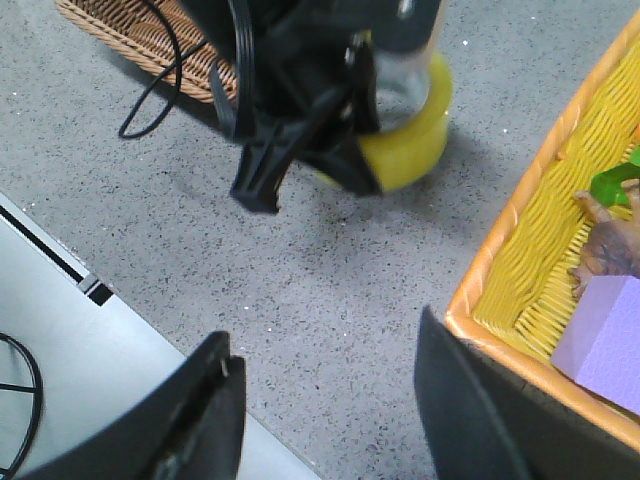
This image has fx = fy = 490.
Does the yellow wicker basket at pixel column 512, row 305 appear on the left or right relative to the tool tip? From what I can see, right.
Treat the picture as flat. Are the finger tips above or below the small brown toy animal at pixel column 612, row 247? The finger tips appear below the small brown toy animal at pixel column 612, row 247 in the picture.
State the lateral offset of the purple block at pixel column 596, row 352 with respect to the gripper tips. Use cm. Looks like 13.4 centimetres to the right.
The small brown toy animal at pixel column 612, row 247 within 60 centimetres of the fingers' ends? yes
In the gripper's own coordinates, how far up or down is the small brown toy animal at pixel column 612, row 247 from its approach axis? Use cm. It's 4.7 centimetres down.
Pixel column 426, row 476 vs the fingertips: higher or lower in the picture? In the picture, pixel column 426, row 476 appears lower than the fingertips.
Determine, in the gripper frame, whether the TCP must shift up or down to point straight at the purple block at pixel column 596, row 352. Shift down.
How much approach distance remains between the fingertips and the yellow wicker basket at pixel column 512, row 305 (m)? Looks like 0.175 metres.
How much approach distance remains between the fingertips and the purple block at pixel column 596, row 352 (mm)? About 112 millimetres along the axis.
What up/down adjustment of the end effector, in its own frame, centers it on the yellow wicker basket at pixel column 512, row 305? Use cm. It's 8.2 centimetres down.
